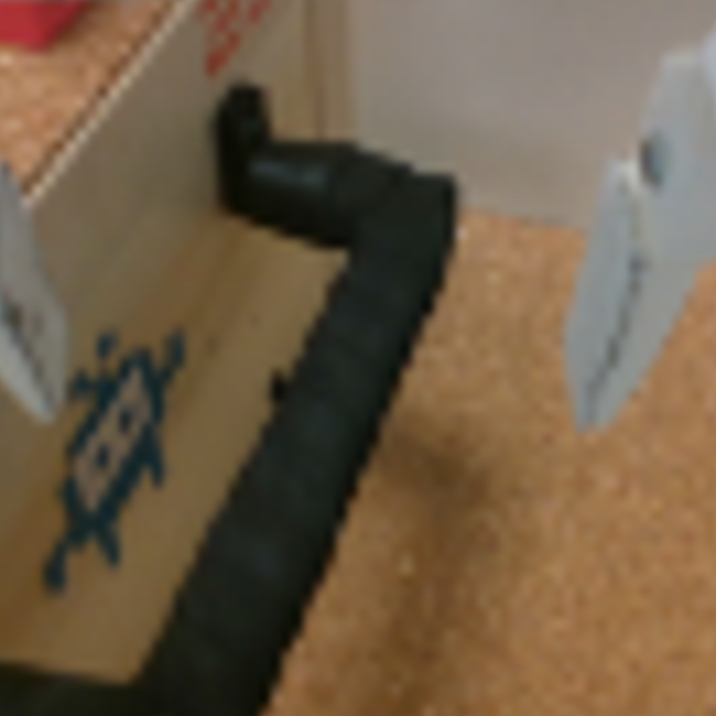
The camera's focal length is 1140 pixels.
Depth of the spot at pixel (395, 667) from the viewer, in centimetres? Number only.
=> 41.4
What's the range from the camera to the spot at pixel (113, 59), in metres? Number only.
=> 0.283
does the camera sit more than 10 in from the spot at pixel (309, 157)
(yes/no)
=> Yes.
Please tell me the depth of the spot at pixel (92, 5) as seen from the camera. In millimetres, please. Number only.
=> 296
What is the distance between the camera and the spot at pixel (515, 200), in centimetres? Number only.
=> 56.2
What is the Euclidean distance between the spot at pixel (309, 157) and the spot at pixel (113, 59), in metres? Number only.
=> 0.081
